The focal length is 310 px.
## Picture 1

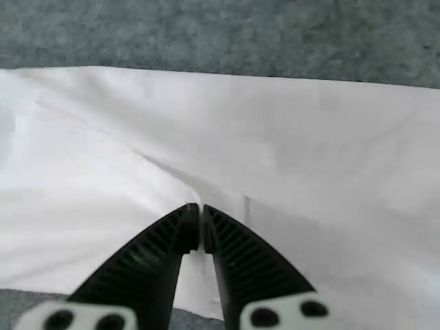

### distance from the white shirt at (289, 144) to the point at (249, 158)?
2 centimetres.

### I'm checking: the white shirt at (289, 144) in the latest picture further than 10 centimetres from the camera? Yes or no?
Yes.

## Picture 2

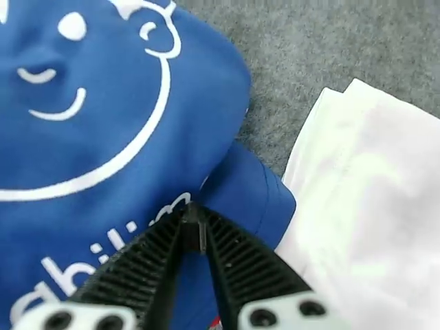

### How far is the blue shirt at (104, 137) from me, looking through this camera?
10 centimetres.

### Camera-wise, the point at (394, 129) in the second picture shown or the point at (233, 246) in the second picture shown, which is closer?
The point at (233, 246) in the second picture shown.

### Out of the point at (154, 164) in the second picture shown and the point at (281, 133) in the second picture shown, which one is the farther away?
The point at (281, 133) in the second picture shown.

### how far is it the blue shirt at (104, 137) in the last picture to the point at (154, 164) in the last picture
2 centimetres.

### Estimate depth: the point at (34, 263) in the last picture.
9 centimetres.

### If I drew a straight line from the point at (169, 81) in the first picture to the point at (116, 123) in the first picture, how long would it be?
3 centimetres.

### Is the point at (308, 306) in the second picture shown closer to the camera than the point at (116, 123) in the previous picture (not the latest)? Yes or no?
Yes.

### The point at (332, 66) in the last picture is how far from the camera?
18 centimetres.

